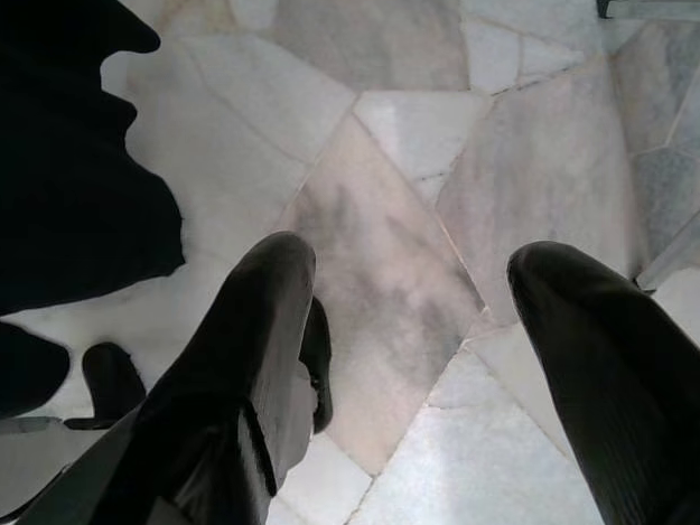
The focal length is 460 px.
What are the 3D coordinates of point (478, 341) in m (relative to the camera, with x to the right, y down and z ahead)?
(0.177, 0.110, 0.621)

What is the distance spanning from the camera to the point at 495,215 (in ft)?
2.04

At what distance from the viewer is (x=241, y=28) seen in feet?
2.11

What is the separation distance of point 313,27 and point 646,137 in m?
0.48

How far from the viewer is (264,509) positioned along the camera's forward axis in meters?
0.07

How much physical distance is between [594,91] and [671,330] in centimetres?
66.6

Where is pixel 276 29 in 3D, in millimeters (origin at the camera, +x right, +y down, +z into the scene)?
(-105, -332, 638)

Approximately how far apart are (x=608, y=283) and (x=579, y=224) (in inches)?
23.93

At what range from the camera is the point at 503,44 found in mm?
620

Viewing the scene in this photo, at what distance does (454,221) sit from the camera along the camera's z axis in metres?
0.62

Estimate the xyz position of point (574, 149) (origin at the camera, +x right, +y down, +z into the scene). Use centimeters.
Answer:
(30.8, -15.5, 61.5)

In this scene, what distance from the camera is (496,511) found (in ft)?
2.05

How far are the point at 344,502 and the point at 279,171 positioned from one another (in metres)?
0.47

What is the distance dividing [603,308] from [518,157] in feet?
1.98

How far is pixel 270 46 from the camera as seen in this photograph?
0.64m

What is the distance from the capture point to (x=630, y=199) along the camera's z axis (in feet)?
1.99

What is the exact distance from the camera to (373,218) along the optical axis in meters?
0.63

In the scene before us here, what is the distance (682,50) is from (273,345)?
75.7cm
